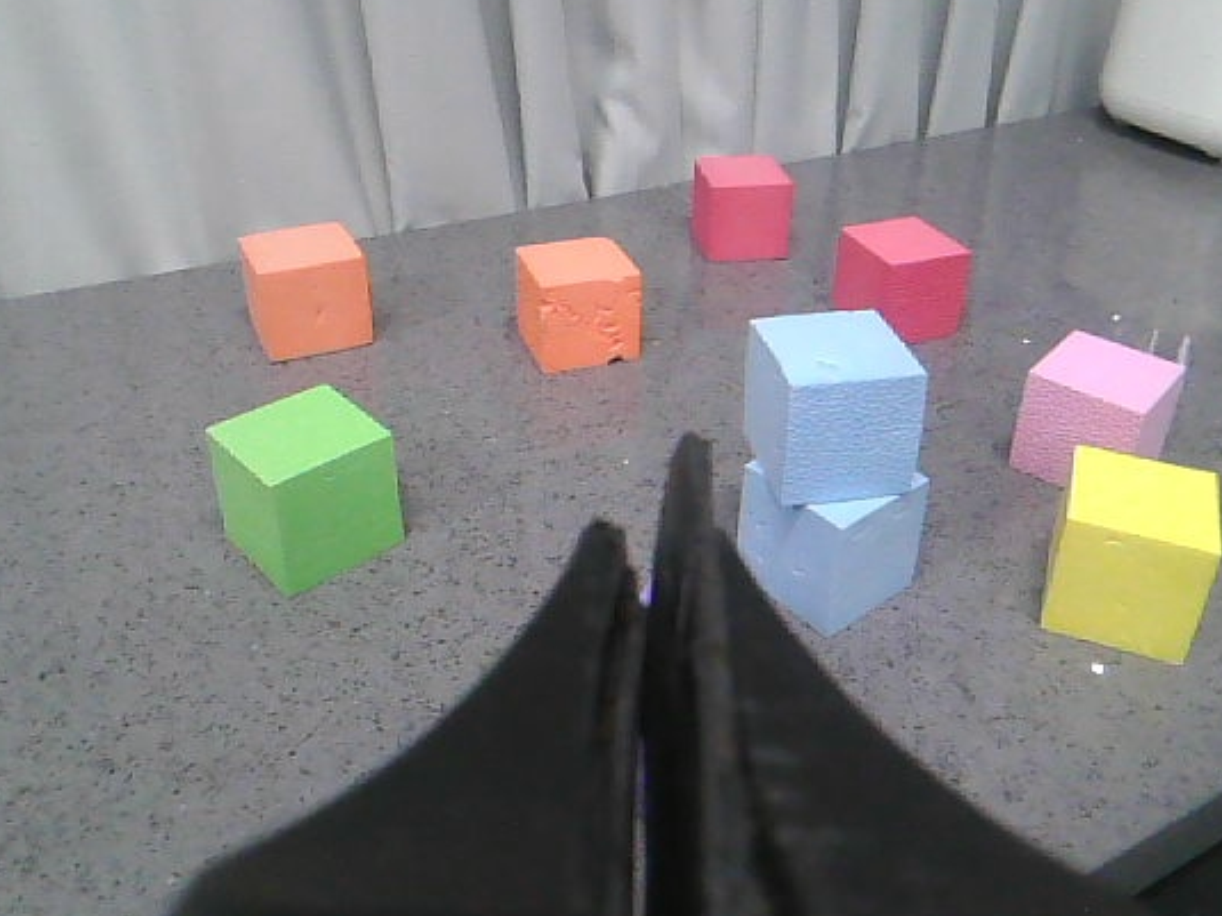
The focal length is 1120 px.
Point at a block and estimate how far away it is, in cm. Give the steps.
Location: (307, 460)
Edge pixels: (277, 400), (341, 571)
Size in pixels = sqrt((341 - 277)^2 + (571 - 400)^2) = 183 px
Real size ≈ 8.5 cm
Distance = focal length * real size / size in pixels = 1120 * 8.5 / 183 = 52.0 cm
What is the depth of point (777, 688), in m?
0.09
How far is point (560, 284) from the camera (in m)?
0.65
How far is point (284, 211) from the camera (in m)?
0.81
